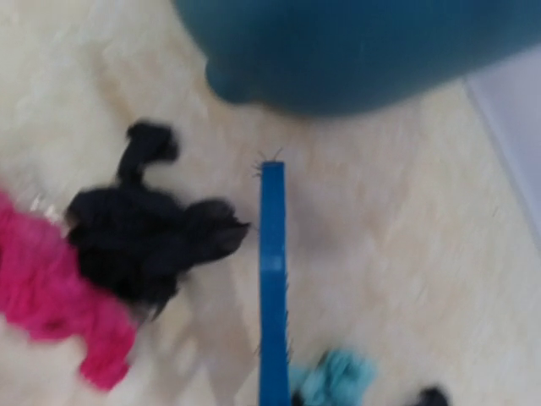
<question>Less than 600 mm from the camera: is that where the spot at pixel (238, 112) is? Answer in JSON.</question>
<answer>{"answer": true}</answer>
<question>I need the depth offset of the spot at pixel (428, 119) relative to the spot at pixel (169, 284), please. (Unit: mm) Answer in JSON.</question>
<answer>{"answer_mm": 161}</answer>
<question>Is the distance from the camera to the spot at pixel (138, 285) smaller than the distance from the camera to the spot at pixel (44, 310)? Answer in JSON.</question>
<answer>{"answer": false}</answer>
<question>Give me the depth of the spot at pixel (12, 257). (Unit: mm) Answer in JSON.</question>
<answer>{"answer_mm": 155}</answer>
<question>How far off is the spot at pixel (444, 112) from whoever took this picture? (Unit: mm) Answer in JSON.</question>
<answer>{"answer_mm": 382}</answer>
